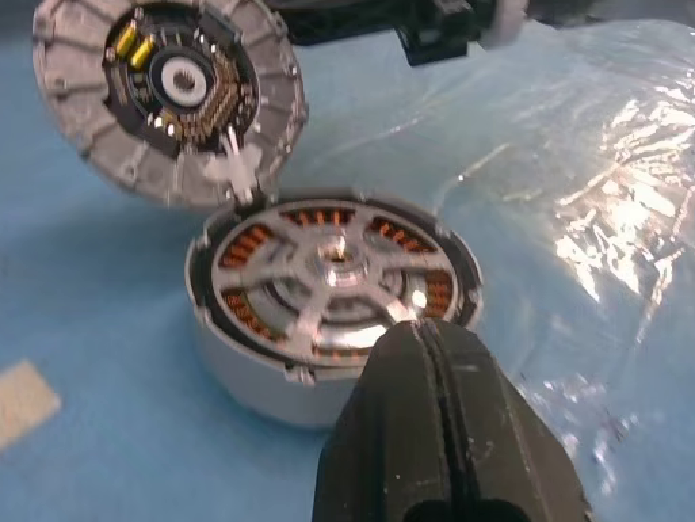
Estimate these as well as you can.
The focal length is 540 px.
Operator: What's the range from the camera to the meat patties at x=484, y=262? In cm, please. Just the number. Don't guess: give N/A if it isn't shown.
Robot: N/A
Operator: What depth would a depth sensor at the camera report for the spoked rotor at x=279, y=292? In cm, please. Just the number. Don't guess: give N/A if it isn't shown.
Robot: 16
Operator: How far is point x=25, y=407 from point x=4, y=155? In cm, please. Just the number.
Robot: 16
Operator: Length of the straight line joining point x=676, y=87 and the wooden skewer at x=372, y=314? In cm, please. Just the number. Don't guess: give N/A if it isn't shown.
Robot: N/A
